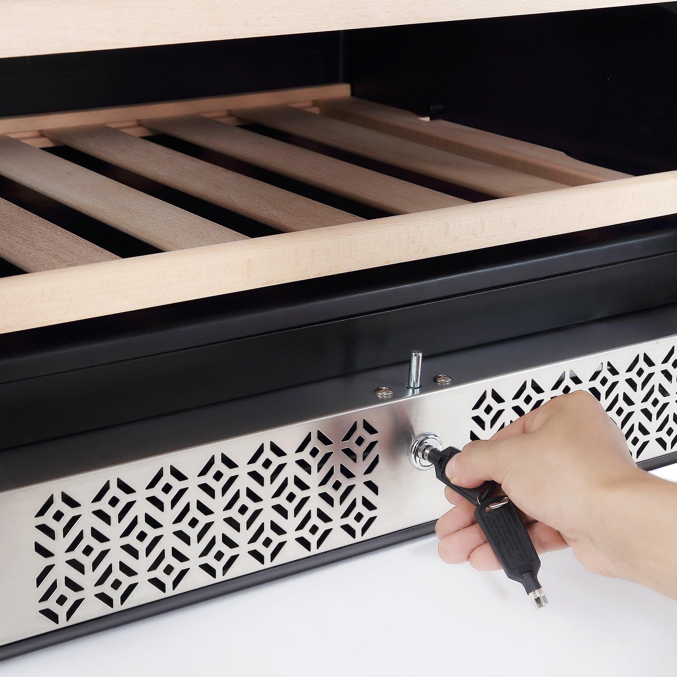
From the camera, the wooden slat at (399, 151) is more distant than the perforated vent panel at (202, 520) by 25.7 centimetres.
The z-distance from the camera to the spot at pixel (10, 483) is 70.8 centimetres.
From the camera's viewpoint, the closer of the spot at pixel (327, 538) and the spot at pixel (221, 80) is the spot at pixel (327, 538).
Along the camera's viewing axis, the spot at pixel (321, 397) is 80.3 centimetres out.
